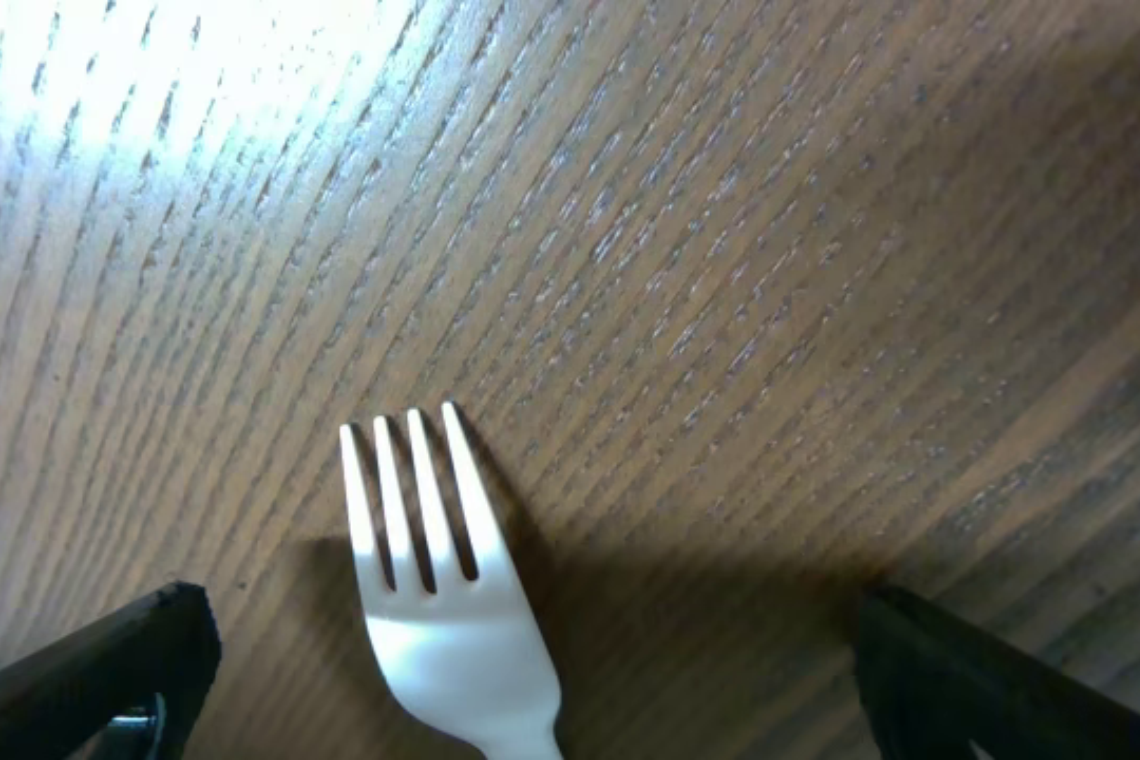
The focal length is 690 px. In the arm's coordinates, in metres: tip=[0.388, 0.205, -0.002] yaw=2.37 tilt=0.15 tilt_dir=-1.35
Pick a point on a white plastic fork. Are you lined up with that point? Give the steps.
White plastic fork: at (459, 644)
Spot straight below the gripper: (519, 624)
Gap right in the picture ≈ -0.009 m
Gap up in the picture ≈ -0.004 m
Picture right, in the arm's axes = (cos(yaw), sin(yaw)) = (cos(2.37), sin(2.37)) = (-0.717, 0.697)
Picture up, in the arm's axes = (-sin(yaw), cos(yaw)) = (-0.697, -0.717)
Move = gap right × picture right + gap up × picture up = -0.009 × (-0.717, 0.697) + (-0.004) × (-0.697, -0.717) = (0.009, -0.003) m
Target = tip + move = (0.388, 0.205) + (0.009, -0.003) = (0.397, 0.202) m
Length of the move = √(0.009² + (-0.003)²) = 0.009 m
Lined up (within 0.02 m)? 0.009 < 0.02, so yes
